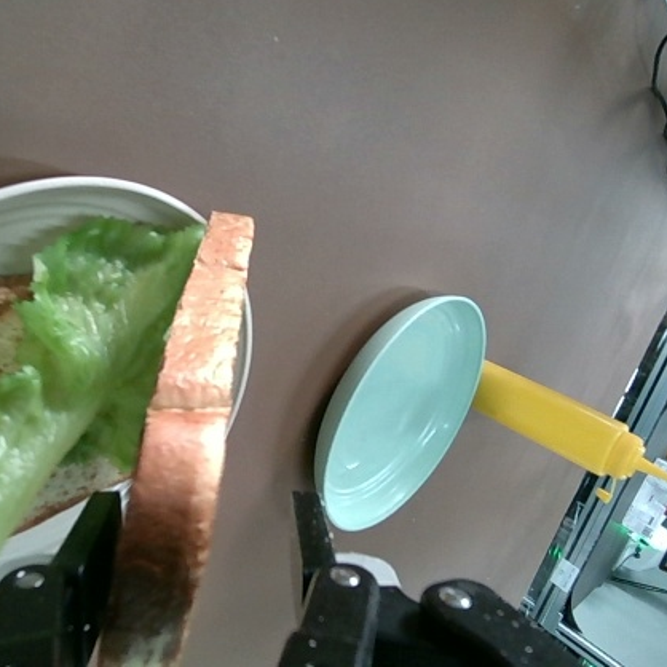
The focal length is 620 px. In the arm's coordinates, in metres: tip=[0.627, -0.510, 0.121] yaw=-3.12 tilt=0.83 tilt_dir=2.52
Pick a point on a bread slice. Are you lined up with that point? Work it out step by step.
Bread slice: pixel (163, 548)
Going straight down, the gripper lands at: (67, 386)
Error right in the image ≈ -0.024 m (measured parallel to the ground, though from here the point appears right of the landing spot)
Error up in the image ≈ 0.033 m (measured parallel to the ground, though from here the point appears below the landing spot)
Image right, in the arm's axes = (cos(yaw), sin(yaw)) = (cos(-3.12), sin(-3.12)) = (-1.000, -0.022)
Image up, in the arm's axes = (-sin(yaw), cos(yaw)) = (0.022, -1.000)
Move = error right × image right + error up × image up = -0.024 × (-1.000, -0.022) + 0.033 × (0.022, -1.000) = (0.025, -0.032) m
Goal = tip + move = (0.627, -0.510) + (0.025, -0.032) = (0.652, -0.542) m
Distance to move = √(0.025² + (-0.032)²) = 0.041 m
Lined up (within 0.02 m)? 0.041 ≥ 0.02, so no
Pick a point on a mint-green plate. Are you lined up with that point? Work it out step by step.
Mint-green plate: pixel (404, 394)
Going straight down, the gripper lands at: (67, 386)
Error right in the image ≈ 0.284 m
Error up in the image ≈ -0.195 m
Image right, in the arm's axes = (cos(yaw), sin(yaw)) = (cos(-3.12), sin(-3.12)) = (-1.000, -0.022)
Image up, in the arm's axes = (-sin(yaw), cos(yaw)) = (0.022, -1.000)
Move = error right × image right + error up × image up = 0.284 × (-1.000, -0.022) + (-0.195) × (0.022, -1.000) = (-0.288, 0.189) m
Goal = tip + move = (0.627, -0.510) + (-0.288, 0.189) = (0.339, -0.321) m
Distance to move = √((-0.288)² + 0.189²) = 0.344 m
Lined up (within 0.02 m)? 0.344 ≥ 0.02, so no
